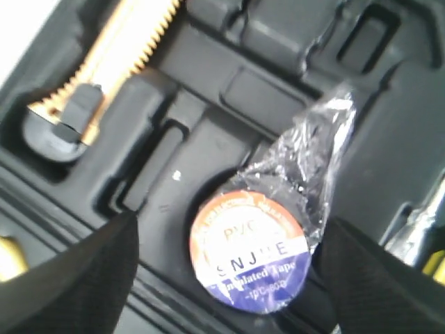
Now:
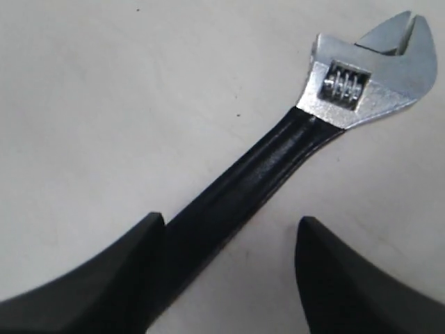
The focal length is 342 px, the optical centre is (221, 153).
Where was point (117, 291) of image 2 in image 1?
on the gripper
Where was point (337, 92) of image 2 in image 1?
out of view
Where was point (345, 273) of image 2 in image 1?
on the gripper
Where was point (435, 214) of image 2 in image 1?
out of view
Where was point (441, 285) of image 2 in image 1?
out of view
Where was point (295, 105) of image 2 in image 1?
out of view
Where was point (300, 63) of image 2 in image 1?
out of view
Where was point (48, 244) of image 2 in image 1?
out of view
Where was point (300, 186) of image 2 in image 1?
out of view
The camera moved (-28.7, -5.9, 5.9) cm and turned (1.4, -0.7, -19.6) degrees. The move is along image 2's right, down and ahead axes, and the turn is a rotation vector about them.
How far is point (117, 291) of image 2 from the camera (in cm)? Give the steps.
Match in image 1: it moves with the camera, so can't triangulate
Depth ≈ 7.2 cm
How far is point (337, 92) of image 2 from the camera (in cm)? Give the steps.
Match in image 1: out of view, so can't triangulate
Depth ≈ 14.5 cm
